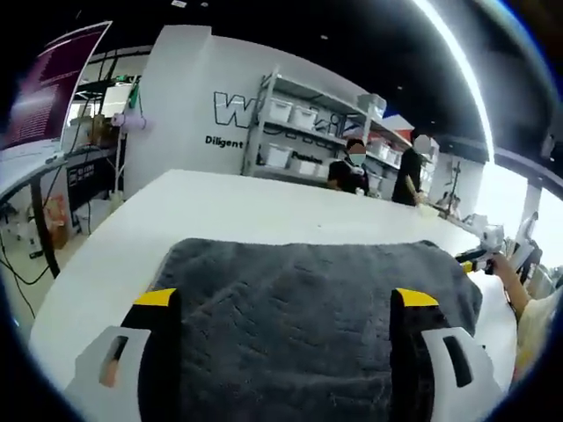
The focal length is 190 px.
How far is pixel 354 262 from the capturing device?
306 mm

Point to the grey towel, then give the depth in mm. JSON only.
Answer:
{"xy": [300, 299], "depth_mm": 197}

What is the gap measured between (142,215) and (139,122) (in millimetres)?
1918

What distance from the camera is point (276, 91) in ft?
7.40

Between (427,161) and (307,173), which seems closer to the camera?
(307,173)

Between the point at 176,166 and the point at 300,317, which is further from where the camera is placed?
the point at 176,166

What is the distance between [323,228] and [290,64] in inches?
112.87

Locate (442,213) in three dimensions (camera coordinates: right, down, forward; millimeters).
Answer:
(1996, 25, 1737)

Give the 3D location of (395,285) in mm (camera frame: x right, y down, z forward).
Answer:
(180, 120, 247)

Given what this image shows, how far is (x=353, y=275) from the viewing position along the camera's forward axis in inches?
10.32

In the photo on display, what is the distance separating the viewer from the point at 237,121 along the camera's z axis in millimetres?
2292

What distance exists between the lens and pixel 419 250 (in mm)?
420

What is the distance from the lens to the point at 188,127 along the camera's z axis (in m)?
2.03

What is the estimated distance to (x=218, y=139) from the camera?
2.28 m

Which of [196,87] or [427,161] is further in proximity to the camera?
[427,161]

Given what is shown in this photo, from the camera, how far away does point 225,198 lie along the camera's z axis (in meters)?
0.52

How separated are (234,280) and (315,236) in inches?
9.04

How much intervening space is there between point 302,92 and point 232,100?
0.95 meters
